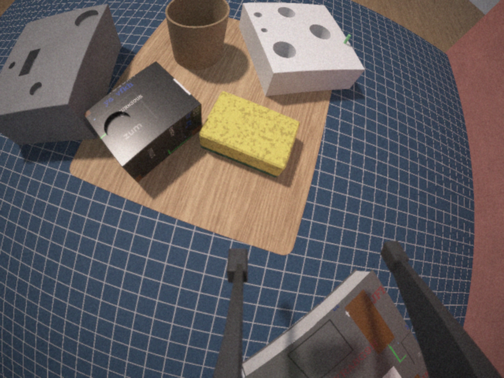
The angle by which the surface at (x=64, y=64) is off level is 0 deg.
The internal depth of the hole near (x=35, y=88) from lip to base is 0.007 m.
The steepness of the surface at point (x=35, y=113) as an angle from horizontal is 89 deg.
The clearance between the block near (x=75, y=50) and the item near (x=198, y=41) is 0.078 m.
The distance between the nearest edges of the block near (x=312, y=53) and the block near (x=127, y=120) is 0.090 m.
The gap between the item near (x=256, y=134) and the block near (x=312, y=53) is 0.037 m.
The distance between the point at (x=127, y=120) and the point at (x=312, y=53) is 0.225 m.
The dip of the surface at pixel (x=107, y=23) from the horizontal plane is 90 deg.
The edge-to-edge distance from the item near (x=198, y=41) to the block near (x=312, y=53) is 0.034 m.
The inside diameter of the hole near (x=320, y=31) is 0.031 m.
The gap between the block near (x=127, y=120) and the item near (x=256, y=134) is 0.007 m.
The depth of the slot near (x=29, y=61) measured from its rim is 0.012 m.
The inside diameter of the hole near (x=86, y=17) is 0.031 m.
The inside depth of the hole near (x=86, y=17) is 0.009 m.
